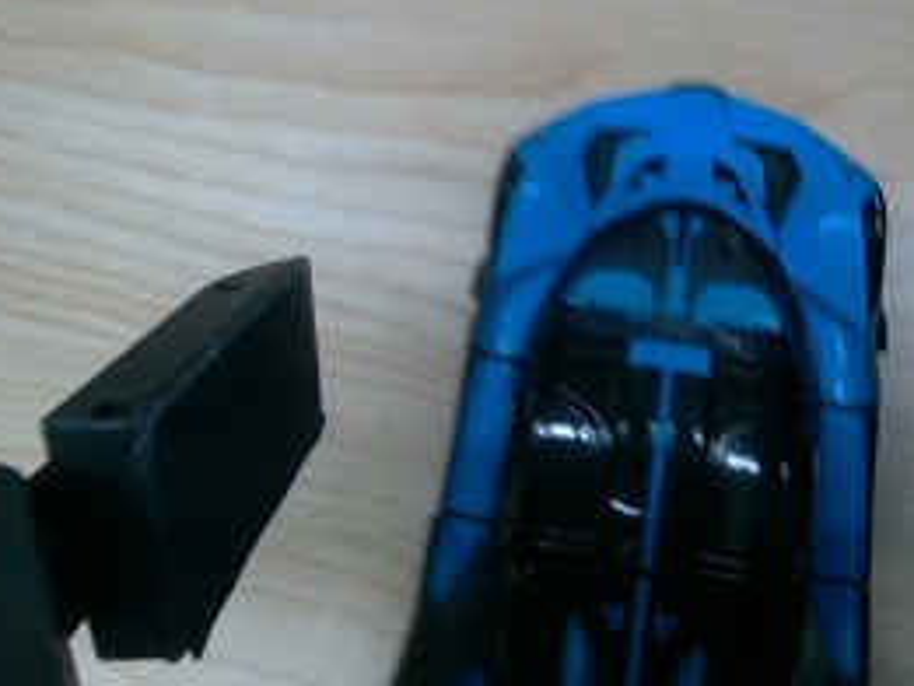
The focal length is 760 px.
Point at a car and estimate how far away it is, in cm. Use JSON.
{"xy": [653, 533], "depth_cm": 8.8}
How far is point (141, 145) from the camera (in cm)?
17.4
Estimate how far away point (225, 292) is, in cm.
8.6
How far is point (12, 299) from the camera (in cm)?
16.0
